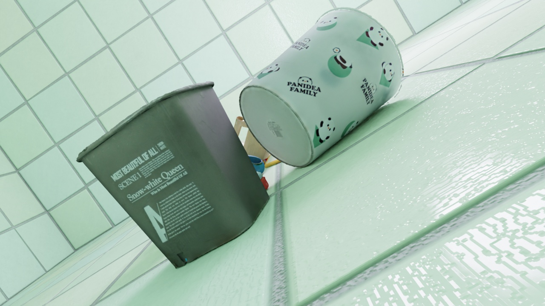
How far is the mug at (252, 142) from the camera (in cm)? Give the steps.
Edge pixels: (235, 121), (265, 161)
Actual size ≈ 13.8 cm
Apparent size = √((265 − 235)² + (161 − 121)²) = 50 px
Focal length ≈ 390 px
Distance from the camera = focal length × actual size ÷ apparent size = 390 × 13.8 ÷ 50 = 107.6 cm
